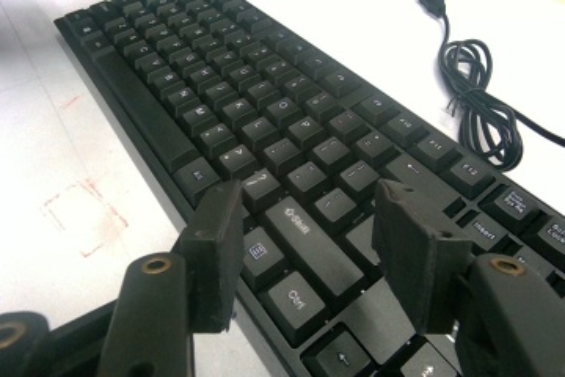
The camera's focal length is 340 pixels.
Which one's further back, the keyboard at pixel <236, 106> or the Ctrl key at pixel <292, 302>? The keyboard.
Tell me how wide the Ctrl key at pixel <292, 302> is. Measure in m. 0.018 meters.
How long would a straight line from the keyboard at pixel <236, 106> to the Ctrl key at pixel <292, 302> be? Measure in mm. 107 millimeters.
